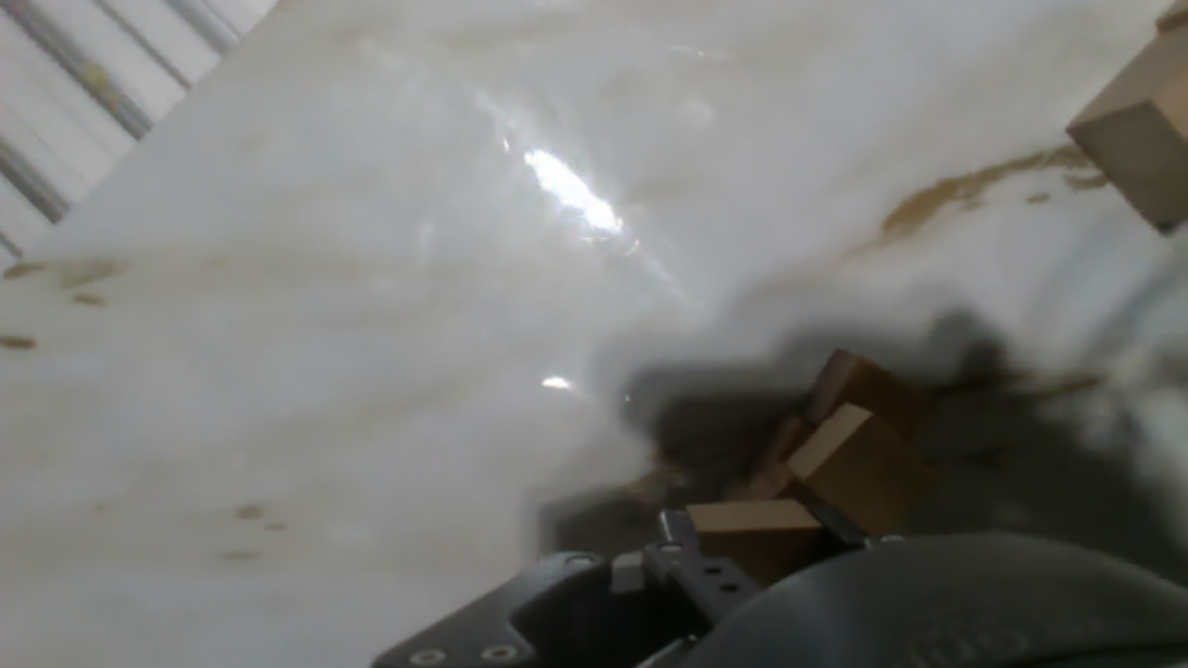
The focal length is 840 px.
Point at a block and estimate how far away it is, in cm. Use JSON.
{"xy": [856, 464], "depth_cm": 26.2}
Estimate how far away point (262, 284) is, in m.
0.313
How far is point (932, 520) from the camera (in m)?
0.321
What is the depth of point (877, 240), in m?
0.315
